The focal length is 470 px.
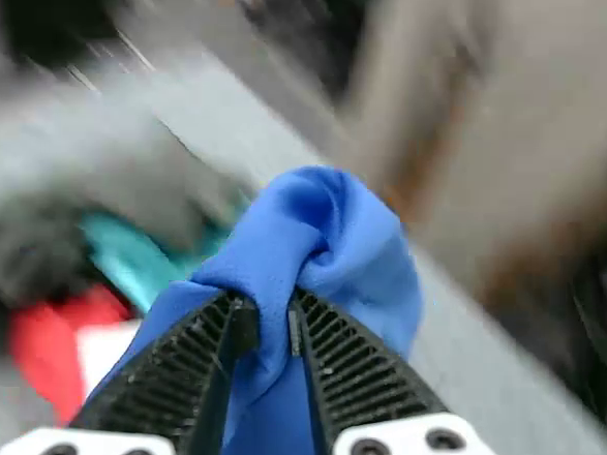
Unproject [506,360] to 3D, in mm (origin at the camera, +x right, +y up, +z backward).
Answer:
(209, -137, -498)

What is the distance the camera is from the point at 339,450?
73 mm

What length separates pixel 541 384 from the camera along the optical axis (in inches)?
19.46

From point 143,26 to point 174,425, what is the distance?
78.20 inches

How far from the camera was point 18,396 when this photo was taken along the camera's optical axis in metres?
0.337

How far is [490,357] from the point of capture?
1.622 feet

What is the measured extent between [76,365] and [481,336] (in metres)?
0.391

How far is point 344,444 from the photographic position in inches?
2.92

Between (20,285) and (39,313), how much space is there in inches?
0.99

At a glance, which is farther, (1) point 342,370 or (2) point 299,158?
(2) point 299,158

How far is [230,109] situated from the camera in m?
0.603

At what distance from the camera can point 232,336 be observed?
11.4 cm

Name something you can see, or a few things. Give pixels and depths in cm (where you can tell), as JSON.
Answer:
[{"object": "red shirt", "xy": [48, 340], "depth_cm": 34.0}, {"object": "teal shirt", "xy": [141, 265], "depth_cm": 37.1}, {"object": "blue shirt", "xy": [327, 238]}]

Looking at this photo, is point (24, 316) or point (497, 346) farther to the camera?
point (497, 346)

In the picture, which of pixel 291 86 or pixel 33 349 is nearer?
pixel 33 349

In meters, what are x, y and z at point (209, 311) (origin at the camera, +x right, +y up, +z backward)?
(-0.023, -0.021, -0.114)

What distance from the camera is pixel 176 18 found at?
1.912 m

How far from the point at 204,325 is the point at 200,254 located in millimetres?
298
